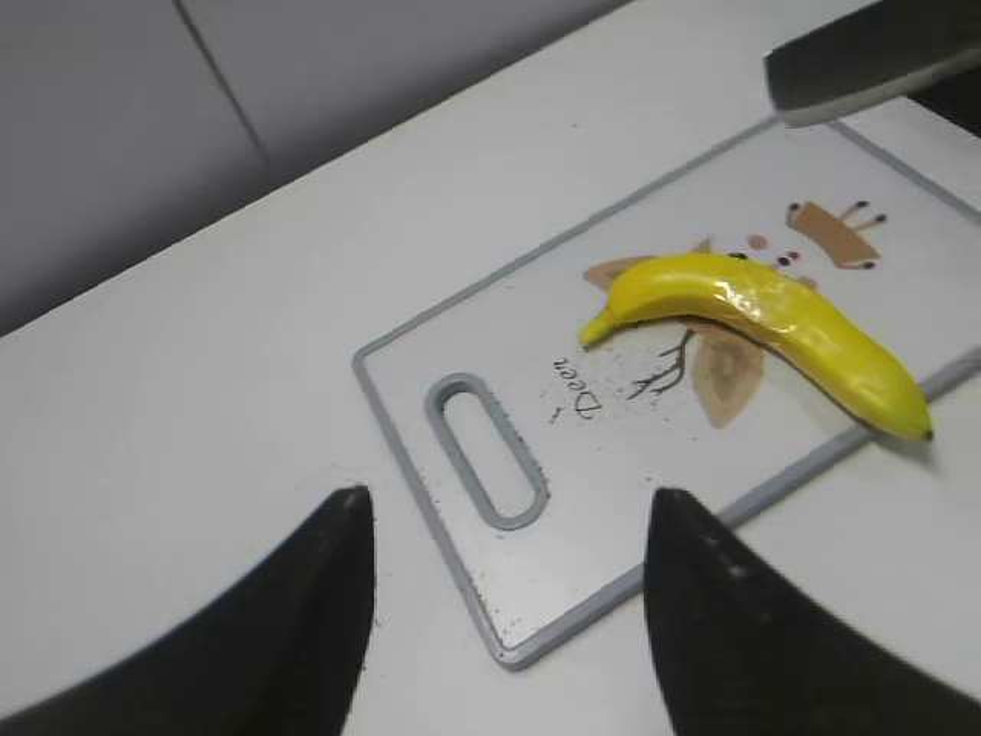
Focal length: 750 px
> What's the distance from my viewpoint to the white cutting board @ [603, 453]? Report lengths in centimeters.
41.5
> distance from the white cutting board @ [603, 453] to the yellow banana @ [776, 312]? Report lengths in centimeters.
12.0
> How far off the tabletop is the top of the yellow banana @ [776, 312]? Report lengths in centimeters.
3.8
